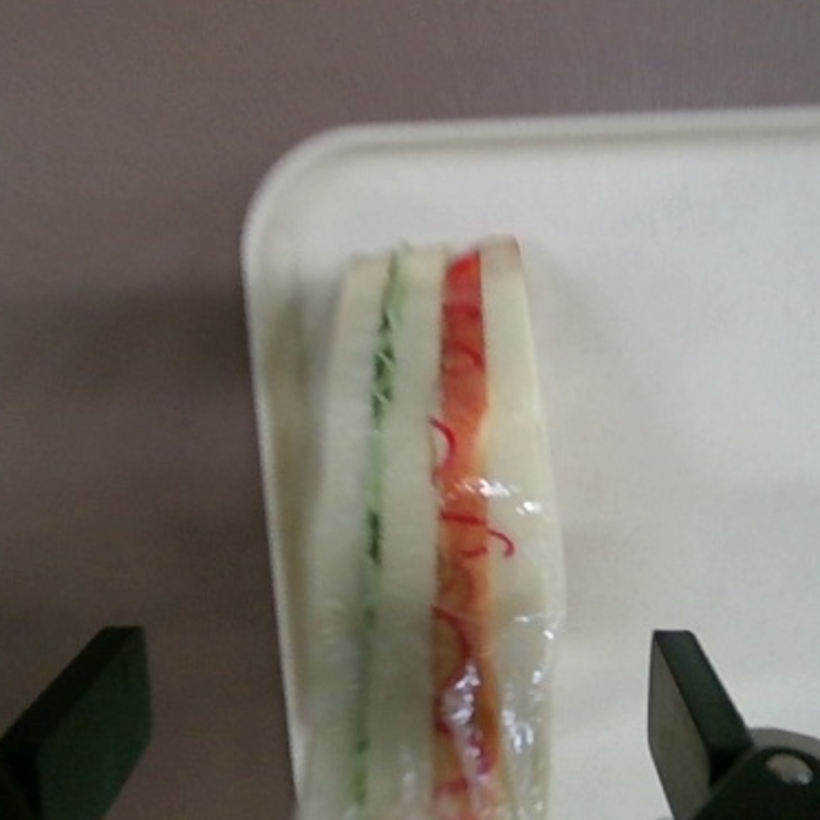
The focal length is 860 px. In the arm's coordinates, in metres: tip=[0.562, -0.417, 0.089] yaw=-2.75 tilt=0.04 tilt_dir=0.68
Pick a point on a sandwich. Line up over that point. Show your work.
Sandwich: pixel (430, 558)
Where the gripper would land: (405, 642)
Error right in the image ≈ 0.005 m
Error up in the image ≈ 0.015 m
Image right, in the arm's axes = (cos(yaw), sin(yaw)) = (cos(-2.75), sin(-2.75)) = (-0.924, -0.382)
Image up, in the arm's axes = (-sin(yaw), cos(yaw)) = (0.382, -0.924)
Move = error right × image right + error up × image up = 0.005 × (-0.924, -0.382) + 0.015 × (0.382, -0.924) = (0.001, -0.016) m
New position = tip + move = (0.562, -0.417) + (0.001, -0.016) = (0.563, -0.433) m
Distance to move = √(0.001² + (-0.016)²) = 0.016 m
Already lined up (within 0.02 m)? 0.016 < 0.02, so yes
